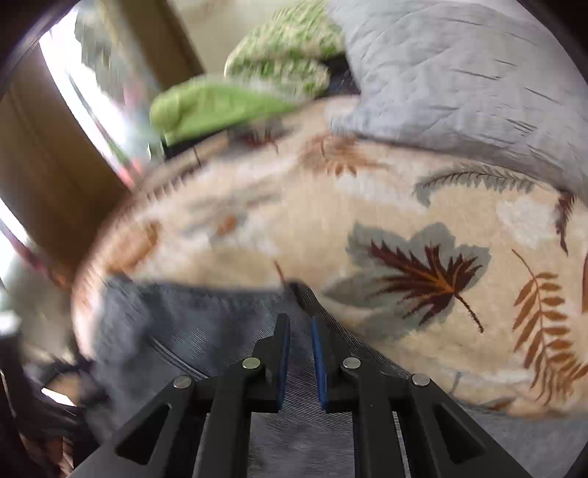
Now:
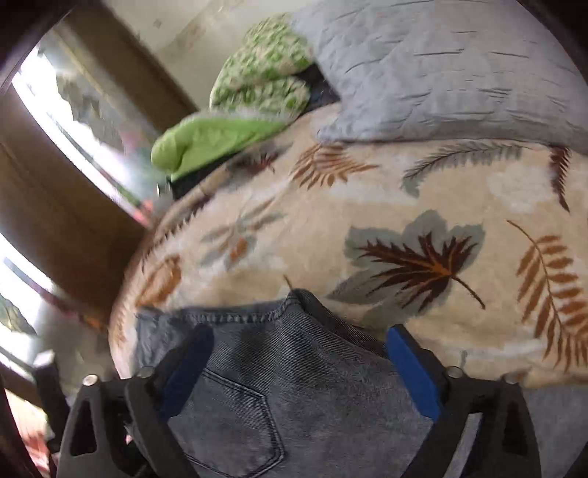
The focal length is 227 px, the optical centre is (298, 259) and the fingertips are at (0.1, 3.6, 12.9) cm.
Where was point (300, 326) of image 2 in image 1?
[292, 323]
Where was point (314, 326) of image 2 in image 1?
[308, 325]
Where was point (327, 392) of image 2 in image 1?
[315, 402]
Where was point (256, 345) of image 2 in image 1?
[235, 337]
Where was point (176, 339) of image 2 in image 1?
[145, 316]
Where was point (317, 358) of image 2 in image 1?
[308, 362]
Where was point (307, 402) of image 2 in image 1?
[290, 410]
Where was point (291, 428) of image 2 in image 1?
[269, 436]
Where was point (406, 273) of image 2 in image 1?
[409, 282]
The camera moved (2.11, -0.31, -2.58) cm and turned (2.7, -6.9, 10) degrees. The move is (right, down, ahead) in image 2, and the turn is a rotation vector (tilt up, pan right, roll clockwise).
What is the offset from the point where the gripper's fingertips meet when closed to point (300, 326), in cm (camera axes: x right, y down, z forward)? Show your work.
Match in image 1: (292, 323)
Lens distortion: small
Corrected for the turn = (292, 323) rotated by (-2.7, 6.9, -10) degrees = (332, 333)
Shift in x = 332 - 300 = 32 px
Pixels from centre = 332 - 298 = 34 px
Depth = (focal length * move right - pixels from centre * move ahead) / shift = (227 * 2.11 - 34 * (-2.58)) / 32 = (478.97 - (-87.72)) / 32 = 566.69 / 32 = 17.7 cm
Right of the camera ~ 0.2 cm
Down from the camera ~ 5.4 cm
Offset = (right, down, depth) - fingertips = (0.2, 5.4, 17.7) - (0.1, 3.6, 12.9) = (0.1, 1.8, 4.8) cm
Is that point where the fingertips would close? no
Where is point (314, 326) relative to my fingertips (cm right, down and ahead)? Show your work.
Match in image 1: (308, 325)
Lens distortion: small
Corrected for the turn = (308, 325) rotated by (-2.7, 6.9, -10) degrees = (349, 333)
Shift in x = 349 - 314 = 35 px
Pixels from centre = 349 - 298 = 51 px
Depth = (focal length * move right - pixels from centre * move ahead) / shift = (227 * 2.11 - 51 * (-2.58)) / 35 = (478.97 - (-131.58)) / 35 = 610.55 / 35 = 17.4 cm
Right of the camera = (x - centre x) * depth / focal length = (314 - 298) * 17.4 / 227 = 1.2 cm
Down from the camera = (y - centre y) * depth / focal length = (326 - 259) * 17.4 / 227 = 5.1 cm
Offset = (right, down, depth) - fingertips = (1.2, 5.1, 17.4) - (0.1, 3.6, 12.9) = (1.1, 1.5, 4.5) cm
Is that point where the fingertips would close? no
